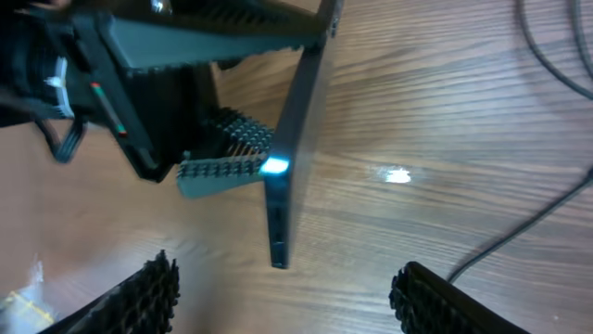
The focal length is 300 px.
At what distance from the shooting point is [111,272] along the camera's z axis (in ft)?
2.017

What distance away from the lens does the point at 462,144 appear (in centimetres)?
30.9

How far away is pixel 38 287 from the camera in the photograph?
2.534ft

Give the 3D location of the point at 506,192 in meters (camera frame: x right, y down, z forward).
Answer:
(0.209, 0.026, 0.293)

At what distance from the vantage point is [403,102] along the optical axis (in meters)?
0.334

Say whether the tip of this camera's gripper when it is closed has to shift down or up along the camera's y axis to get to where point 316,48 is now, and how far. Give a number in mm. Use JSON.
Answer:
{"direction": "up", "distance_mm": 80}

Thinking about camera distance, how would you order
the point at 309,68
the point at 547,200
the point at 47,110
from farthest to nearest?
the point at 547,200 → the point at 47,110 → the point at 309,68

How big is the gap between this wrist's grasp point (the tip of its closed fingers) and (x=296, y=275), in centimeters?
33.4

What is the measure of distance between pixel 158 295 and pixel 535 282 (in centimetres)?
34.7

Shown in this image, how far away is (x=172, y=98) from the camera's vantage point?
0.166 m

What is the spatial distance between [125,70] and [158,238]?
484 millimetres

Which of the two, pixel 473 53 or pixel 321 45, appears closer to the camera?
pixel 321 45

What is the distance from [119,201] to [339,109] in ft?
1.573

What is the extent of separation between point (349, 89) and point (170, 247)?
0.404 metres

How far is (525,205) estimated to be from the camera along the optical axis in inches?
11.29

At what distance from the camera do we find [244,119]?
0.205m

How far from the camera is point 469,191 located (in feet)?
1.011

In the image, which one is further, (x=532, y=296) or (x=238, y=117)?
(x=532, y=296)

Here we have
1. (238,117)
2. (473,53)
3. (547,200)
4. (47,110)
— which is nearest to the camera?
(47,110)

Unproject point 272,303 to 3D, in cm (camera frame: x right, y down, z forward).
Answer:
(-3.0, 19.8, 43.0)

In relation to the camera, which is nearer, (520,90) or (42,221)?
(520,90)

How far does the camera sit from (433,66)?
318mm

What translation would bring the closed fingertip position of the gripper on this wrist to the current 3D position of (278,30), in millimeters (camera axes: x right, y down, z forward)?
(-6, -86, 18)

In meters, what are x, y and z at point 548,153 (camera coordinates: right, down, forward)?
(0.237, -0.011, 0.277)

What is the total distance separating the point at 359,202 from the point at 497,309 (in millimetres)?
173

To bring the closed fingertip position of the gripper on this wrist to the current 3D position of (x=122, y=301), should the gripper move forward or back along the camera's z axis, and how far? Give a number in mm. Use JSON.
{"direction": "back", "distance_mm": 28}

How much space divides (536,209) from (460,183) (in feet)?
0.223
